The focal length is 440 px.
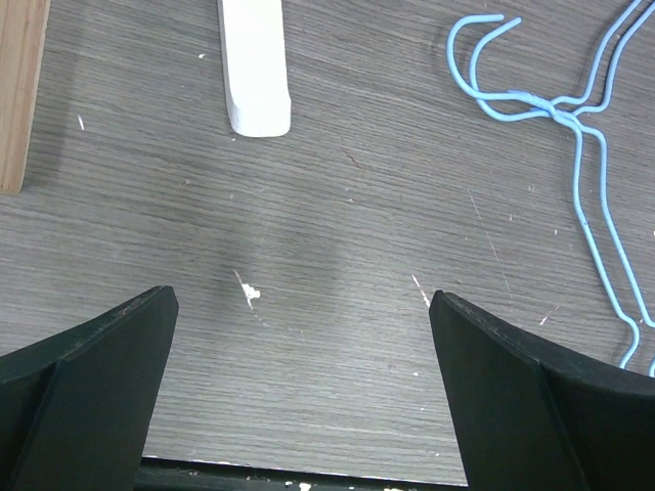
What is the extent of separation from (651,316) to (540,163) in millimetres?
138

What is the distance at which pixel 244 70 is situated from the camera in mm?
212

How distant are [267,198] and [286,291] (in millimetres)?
52

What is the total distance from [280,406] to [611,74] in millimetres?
289

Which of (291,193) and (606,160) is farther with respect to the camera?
(606,160)

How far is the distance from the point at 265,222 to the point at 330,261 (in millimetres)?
43

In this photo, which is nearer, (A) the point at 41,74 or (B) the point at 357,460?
(A) the point at 41,74

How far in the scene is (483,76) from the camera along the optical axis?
0.267 metres

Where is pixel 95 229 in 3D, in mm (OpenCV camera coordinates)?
(-119, -8, 220)

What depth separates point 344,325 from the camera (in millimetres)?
257

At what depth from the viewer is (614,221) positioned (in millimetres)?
298

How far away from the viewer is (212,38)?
22.7 centimetres

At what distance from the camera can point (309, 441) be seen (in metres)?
0.257

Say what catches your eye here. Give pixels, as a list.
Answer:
- blue wire hangers (558, 113)

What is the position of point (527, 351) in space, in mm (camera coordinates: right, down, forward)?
(40, 21, 91)

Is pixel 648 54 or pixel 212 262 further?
pixel 648 54

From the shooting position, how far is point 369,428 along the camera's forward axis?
0.266 metres

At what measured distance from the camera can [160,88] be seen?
223 millimetres
